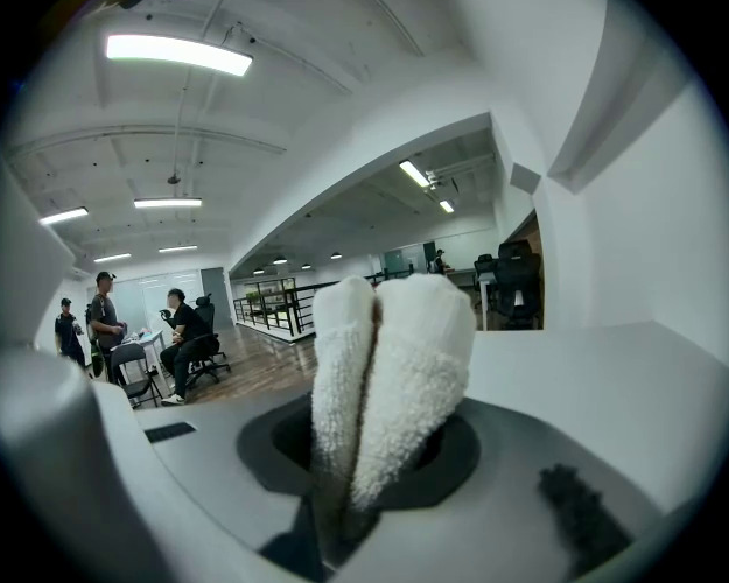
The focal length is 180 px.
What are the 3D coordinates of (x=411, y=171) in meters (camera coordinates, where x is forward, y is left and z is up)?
(2.928, -0.890, 2.292)

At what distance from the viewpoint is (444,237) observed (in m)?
5.219

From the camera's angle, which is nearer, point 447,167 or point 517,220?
point 517,220

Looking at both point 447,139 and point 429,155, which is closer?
point 447,139

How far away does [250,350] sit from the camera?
9.576 ft

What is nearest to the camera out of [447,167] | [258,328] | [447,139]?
[447,139]

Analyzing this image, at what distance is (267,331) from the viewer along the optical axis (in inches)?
156.37

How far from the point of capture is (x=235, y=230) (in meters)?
4.632

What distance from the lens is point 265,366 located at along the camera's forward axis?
2187 millimetres

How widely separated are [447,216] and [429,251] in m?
1.299

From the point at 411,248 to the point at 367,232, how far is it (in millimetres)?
1455

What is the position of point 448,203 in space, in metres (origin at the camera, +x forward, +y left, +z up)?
(4.682, -2.527, 2.663)

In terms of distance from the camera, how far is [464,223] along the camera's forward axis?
476.5 cm

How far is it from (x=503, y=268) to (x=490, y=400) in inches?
71.45

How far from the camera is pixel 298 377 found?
6.052 feet

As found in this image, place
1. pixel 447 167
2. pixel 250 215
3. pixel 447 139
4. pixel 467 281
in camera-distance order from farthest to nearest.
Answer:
1. pixel 467 281
2. pixel 250 215
3. pixel 447 167
4. pixel 447 139

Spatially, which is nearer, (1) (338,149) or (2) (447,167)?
(1) (338,149)

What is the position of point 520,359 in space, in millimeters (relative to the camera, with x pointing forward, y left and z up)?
(317, -369, -161)

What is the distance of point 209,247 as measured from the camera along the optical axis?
4.841m

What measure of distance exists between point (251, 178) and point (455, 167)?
4.288m

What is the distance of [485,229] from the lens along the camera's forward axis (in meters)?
4.426

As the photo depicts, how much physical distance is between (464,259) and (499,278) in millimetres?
3853

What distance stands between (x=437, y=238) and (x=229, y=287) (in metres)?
7.355
